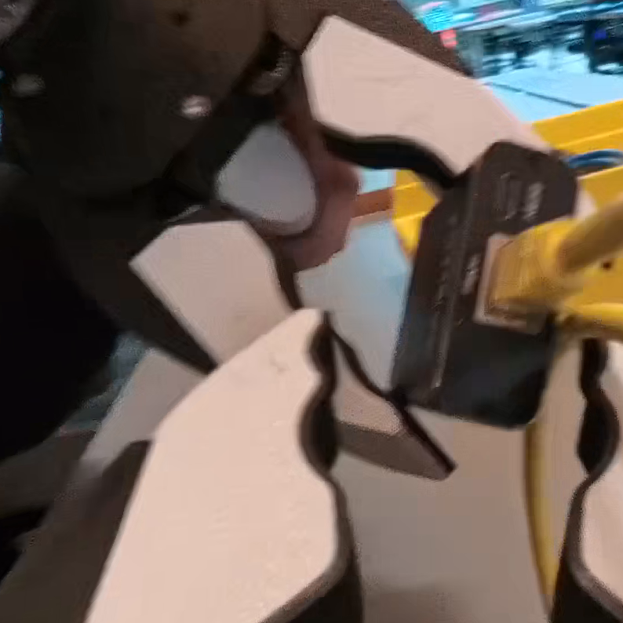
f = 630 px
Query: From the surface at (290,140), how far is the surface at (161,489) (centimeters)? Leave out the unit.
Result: 12.7
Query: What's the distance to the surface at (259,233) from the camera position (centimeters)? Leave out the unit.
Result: 16.5
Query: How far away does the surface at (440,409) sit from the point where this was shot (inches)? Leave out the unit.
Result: 4.7
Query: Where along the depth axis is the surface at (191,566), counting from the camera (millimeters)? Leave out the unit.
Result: 76
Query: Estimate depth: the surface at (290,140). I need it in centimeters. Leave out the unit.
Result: 19.2
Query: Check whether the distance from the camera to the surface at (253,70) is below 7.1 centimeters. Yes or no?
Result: No
